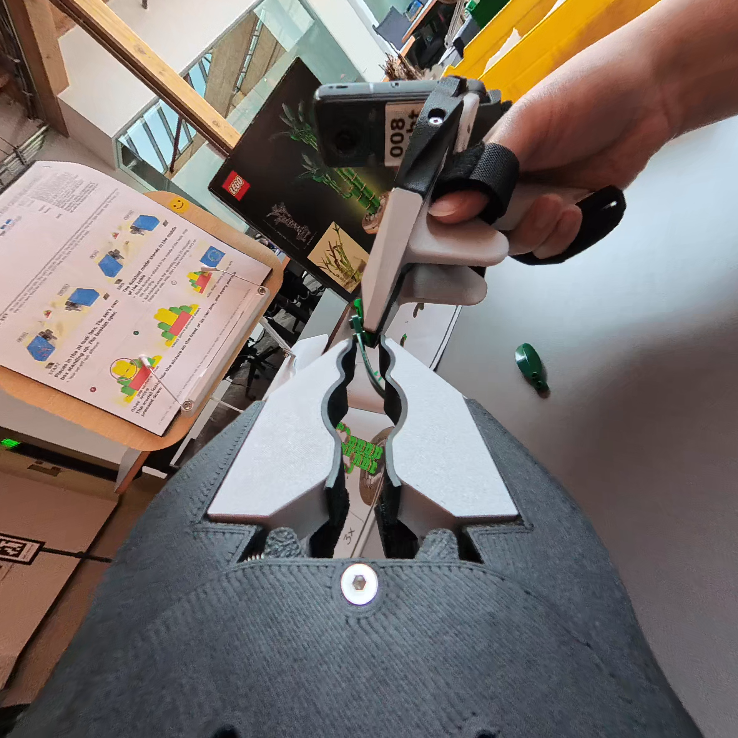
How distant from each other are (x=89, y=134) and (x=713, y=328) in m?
5.148

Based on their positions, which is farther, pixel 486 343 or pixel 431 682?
pixel 486 343

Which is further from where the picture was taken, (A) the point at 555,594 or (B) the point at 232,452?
(B) the point at 232,452

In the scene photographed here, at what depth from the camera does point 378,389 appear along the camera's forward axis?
0.174m

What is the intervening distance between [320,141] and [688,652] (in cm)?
32.0

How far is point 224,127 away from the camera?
2.642 m

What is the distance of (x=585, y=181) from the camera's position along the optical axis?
6.50 inches

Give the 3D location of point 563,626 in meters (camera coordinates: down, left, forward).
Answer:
(0.038, -0.028, 0.045)

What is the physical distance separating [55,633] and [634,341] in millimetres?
7257

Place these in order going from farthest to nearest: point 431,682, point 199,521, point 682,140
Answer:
1. point 682,140
2. point 199,521
3. point 431,682

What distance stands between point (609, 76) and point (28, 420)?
4.877 meters

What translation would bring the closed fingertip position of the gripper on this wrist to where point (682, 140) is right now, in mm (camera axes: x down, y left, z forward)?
(-161, -241, 85)

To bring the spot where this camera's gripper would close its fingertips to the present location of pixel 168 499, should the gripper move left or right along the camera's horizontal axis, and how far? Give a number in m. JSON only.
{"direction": "left", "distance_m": 0.043}

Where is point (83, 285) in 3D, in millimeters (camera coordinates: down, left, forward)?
(-110, 375, 408)

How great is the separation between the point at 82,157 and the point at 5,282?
4.813m

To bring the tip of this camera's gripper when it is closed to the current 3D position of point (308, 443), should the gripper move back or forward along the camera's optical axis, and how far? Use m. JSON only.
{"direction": "back", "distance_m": 0.072}

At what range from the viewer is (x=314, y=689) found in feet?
0.132

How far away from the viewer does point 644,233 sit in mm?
220

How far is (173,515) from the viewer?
6.5 centimetres

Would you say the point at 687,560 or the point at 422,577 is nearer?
the point at 422,577

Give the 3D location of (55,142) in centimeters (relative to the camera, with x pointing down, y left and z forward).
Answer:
(-249.6, 345.3, 341.1)

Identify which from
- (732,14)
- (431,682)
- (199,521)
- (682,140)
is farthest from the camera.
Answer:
(682,140)

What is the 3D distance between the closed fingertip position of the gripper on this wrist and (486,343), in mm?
161

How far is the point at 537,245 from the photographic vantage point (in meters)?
0.174

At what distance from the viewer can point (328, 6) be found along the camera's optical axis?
478.2 centimetres

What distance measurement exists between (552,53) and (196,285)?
19.46 inches

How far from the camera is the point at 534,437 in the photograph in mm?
202
